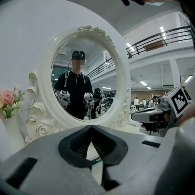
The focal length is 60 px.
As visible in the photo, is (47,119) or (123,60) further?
(123,60)

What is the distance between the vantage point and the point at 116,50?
0.384 m

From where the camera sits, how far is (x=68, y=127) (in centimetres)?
21.1

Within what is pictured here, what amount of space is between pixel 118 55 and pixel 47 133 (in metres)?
0.660

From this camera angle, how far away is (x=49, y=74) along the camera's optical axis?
174mm

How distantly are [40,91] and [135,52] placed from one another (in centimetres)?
393.2

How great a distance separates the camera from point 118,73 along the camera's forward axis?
1.487 ft

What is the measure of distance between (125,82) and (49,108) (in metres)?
0.522

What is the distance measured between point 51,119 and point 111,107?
37.0cm

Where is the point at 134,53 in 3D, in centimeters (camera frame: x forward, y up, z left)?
(244.6, 233.4, -206.0)

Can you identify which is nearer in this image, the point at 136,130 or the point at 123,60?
the point at 136,130

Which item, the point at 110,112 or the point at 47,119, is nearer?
the point at 47,119

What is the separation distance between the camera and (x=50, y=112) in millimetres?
172

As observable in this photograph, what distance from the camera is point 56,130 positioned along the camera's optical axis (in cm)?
19.4

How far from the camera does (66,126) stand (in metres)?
0.208

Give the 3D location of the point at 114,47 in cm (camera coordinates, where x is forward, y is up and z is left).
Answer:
(37.4, 39.7, -15.0)

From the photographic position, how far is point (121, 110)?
0.435 metres
